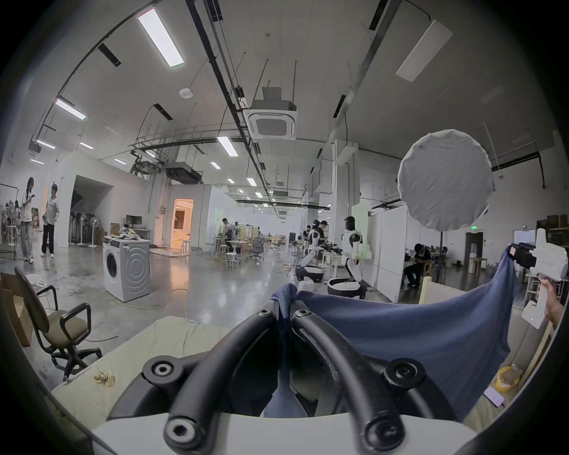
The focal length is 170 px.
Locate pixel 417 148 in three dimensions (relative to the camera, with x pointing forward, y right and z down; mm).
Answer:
(824, 890, -537)

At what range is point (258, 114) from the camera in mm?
2636

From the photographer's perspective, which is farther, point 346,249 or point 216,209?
point 216,209

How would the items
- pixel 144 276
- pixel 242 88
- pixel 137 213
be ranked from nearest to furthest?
1. pixel 144 276
2. pixel 242 88
3. pixel 137 213

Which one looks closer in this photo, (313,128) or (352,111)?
(352,111)

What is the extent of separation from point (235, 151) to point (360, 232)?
157.66 inches

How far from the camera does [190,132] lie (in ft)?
17.329

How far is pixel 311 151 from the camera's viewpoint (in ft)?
22.306

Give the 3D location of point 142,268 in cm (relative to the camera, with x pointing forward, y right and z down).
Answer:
(180.6, -202.3, 57.6)

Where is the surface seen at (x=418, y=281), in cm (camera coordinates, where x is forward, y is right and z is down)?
(343.3, 353.5, 141.1)

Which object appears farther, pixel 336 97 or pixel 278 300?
pixel 336 97

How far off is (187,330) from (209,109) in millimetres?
6094

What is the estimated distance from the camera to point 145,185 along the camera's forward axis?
17.834 ft

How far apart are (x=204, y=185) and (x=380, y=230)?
6763 mm

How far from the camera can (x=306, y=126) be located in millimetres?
5310

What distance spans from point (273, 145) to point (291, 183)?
203.3cm

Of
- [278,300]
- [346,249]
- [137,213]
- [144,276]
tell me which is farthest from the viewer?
[137,213]

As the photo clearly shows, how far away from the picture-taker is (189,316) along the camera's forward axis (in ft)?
5.785

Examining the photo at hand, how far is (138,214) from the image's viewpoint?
5.213 meters

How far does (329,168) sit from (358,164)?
1406 mm

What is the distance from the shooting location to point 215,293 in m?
2.764

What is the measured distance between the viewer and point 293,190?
7828mm

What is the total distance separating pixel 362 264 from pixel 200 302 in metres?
3.881
